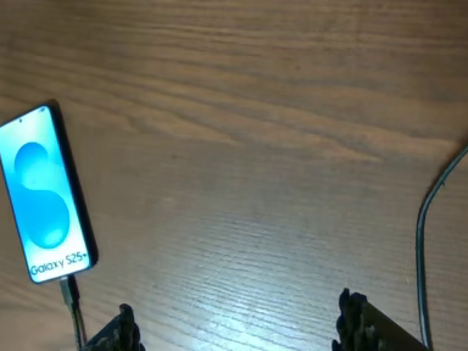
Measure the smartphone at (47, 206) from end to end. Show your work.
True size ≈ 15.4 cm
Edge pixels: (24, 115), (65, 274)
Apparent size = sqrt((65 - 24)^2 + (274 - 115)^2) = 164 px
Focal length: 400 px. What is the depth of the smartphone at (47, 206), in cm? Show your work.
Depth = focal length * true size / apparent size = 400 * 15.4 / 164 = 37.6 cm
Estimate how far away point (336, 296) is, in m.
0.29
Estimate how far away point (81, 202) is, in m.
0.36
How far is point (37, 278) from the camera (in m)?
0.38
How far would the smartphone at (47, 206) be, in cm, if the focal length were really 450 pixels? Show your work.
Depth = focal length * true size / apparent size = 450 * 15.4 / 164 = 42.3 cm
